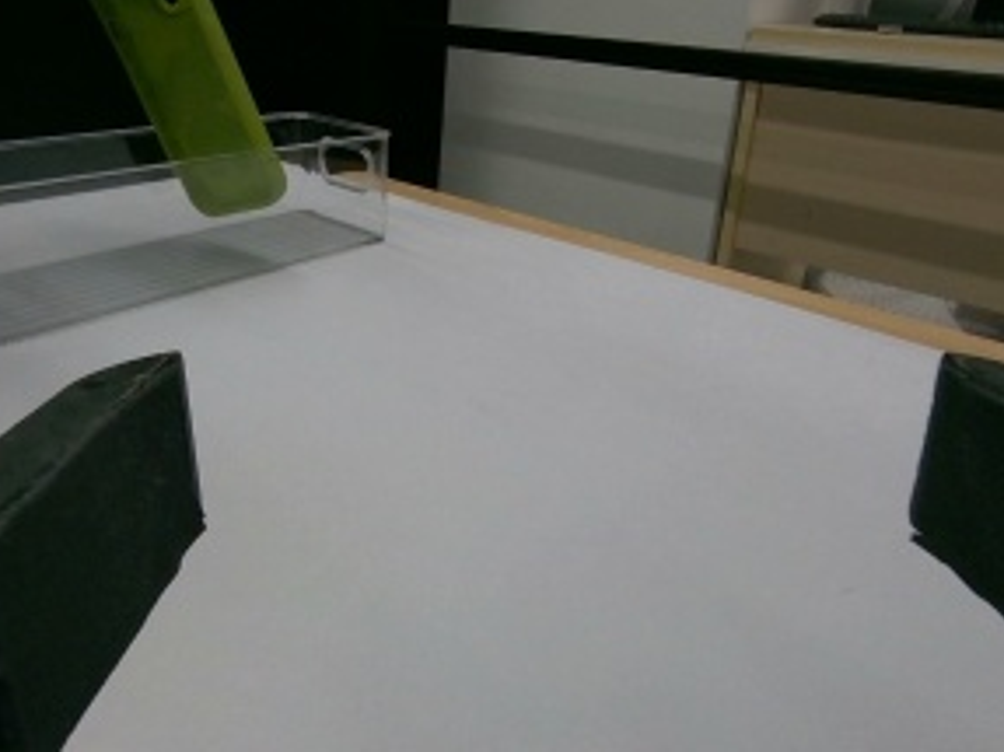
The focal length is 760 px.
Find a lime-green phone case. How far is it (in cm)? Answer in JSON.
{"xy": [155, 8], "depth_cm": 41.8}
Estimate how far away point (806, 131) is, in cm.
139.4
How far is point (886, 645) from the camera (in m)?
0.211
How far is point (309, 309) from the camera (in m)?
0.411
